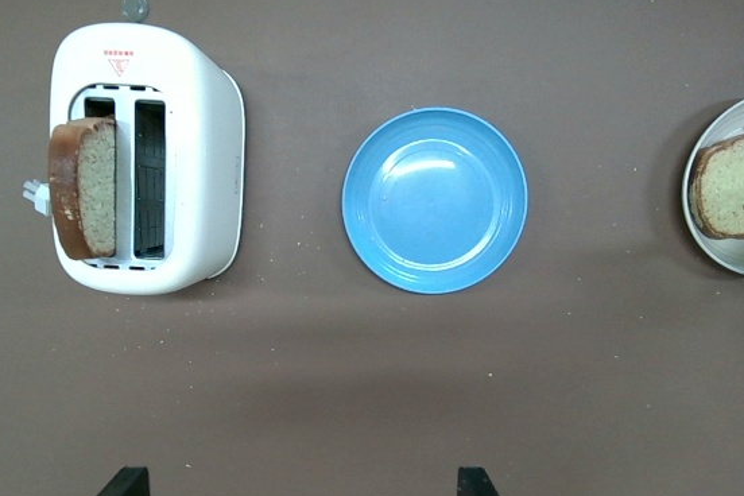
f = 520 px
The estimated width of the blue plate is 0.20 meters.
The slice at <81, 143> appears at a camera distance of 0.36 meters.
Comparing the toaster and the blue plate, the smaller distance from the camera belongs to the toaster.
